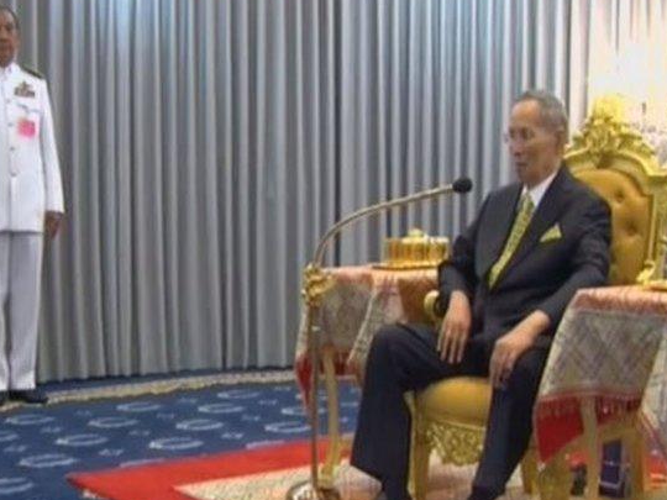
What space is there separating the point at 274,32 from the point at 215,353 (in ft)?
5.60

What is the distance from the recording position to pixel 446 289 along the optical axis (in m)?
3.42

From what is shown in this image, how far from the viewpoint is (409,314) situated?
3.59 metres

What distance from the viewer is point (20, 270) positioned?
543cm

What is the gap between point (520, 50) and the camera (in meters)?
6.46

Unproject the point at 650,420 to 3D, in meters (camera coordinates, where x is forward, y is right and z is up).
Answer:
(2.70, 0.70, -0.38)

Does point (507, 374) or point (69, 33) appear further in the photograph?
point (69, 33)

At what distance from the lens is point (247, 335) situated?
6480mm

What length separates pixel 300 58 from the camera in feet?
21.6

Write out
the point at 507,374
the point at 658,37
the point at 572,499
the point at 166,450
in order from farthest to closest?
the point at 658,37 > the point at 166,450 > the point at 572,499 > the point at 507,374

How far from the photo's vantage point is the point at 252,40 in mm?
6471

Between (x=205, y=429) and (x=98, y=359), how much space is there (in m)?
1.40

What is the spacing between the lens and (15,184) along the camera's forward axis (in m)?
5.32

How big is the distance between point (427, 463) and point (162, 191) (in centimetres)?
311

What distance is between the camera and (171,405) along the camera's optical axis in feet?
17.4

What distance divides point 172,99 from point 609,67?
2.15m

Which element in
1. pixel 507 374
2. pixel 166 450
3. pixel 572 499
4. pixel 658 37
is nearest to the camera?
pixel 507 374

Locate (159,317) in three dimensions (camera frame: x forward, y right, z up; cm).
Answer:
(618, -87, -34)

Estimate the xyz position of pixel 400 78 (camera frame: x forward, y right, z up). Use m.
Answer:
(6.75, 0.37, 0.94)

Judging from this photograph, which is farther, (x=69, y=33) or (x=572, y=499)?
(x=69, y=33)

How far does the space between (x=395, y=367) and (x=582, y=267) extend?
547 mm

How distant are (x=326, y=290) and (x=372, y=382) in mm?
489

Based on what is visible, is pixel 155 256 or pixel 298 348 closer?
pixel 298 348
